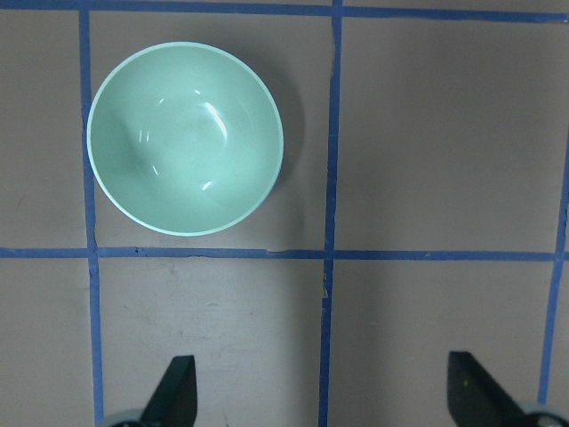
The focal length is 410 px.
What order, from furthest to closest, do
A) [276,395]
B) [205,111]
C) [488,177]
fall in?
1. [276,395]
2. [488,177]
3. [205,111]

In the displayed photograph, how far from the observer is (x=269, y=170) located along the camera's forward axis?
350 mm

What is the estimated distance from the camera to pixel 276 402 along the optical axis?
0.445m

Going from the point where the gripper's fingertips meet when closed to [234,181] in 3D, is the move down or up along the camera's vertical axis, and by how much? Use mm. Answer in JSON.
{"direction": "up", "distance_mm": 89}

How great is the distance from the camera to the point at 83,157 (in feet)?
1.341

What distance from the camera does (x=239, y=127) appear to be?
1.281 feet

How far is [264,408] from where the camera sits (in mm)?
446

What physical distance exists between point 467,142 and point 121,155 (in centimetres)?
32.9

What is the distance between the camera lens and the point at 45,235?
41.7 cm

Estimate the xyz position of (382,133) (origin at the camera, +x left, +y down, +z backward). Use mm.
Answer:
(-95, -81, -410)

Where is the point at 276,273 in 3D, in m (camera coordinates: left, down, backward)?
(0.010, 0.060, -0.427)

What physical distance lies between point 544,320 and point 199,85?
1.396 feet

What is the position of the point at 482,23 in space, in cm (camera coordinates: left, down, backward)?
(-18.9, -18.5, -39.8)

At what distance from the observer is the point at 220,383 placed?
44.1cm

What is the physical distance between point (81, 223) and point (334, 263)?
0.261 meters

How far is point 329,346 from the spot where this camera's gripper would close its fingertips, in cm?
29.1

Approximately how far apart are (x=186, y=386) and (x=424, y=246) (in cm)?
34.2

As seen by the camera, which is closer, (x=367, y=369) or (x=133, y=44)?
(x=133, y=44)

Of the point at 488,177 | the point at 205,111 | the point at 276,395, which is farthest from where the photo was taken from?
the point at 276,395

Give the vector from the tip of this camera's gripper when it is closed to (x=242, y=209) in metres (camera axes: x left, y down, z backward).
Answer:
(0.051, -0.062, -0.192)

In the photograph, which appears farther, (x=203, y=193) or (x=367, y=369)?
(x=367, y=369)

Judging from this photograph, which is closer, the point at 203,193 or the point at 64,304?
the point at 203,193

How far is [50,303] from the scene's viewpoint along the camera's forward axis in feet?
1.397

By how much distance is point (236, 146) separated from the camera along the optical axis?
39.6 cm

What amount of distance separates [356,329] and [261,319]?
0.101m

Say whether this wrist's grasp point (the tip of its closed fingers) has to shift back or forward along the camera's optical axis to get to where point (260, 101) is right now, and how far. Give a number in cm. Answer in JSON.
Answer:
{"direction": "forward", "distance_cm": 18.4}

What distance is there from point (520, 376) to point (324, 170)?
1.016 feet
